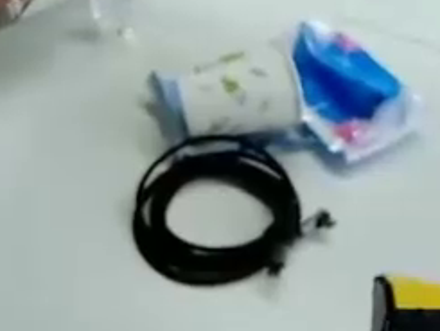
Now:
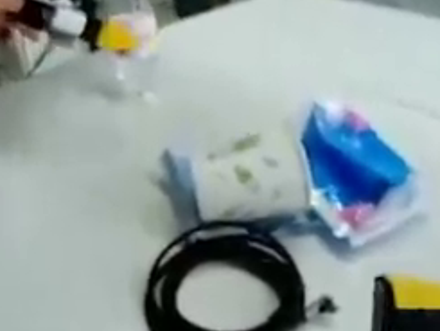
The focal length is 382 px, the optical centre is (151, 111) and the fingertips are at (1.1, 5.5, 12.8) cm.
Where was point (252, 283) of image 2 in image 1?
[245, 199]
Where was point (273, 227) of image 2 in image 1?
[265, 143]
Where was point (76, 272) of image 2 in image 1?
[63, 198]
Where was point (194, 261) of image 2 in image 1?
[183, 179]
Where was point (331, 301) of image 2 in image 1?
[328, 216]
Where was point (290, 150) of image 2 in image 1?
[280, 65]
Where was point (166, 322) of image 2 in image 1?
[155, 241]
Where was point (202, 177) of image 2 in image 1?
[188, 91]
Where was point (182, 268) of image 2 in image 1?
[170, 187]
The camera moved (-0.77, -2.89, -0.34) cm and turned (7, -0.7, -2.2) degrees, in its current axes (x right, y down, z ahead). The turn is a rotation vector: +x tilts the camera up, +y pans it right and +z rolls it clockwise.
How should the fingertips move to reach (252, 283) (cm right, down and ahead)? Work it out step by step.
In image 1: (245, 199)
Lens distortion: too large to triangulate
Depth ≈ 24.5 cm
Right of the camera ≈ 7.2 cm
Down from the camera ≈ 12.2 cm
From the fingertips = (right, down, depth) - fingertips = (7.2, 12.2, 24.5) - (1.1, 5.5, 12.8) = (6.1, 6.7, 11.7) cm
Between the fingers? no
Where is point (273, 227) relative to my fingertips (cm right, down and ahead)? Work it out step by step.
In image 1: (265, 143)
Lens distortion: too large to triangulate
Depth ≈ 27.8 cm
Right of the camera ≈ 9.6 cm
Down from the camera ≈ 9.1 cm
From the fingertips = (right, down, depth) - fingertips = (9.6, 9.1, 27.8) - (1.1, 5.5, 12.8) = (8.5, 3.6, 15.0) cm
Between the fingers? no
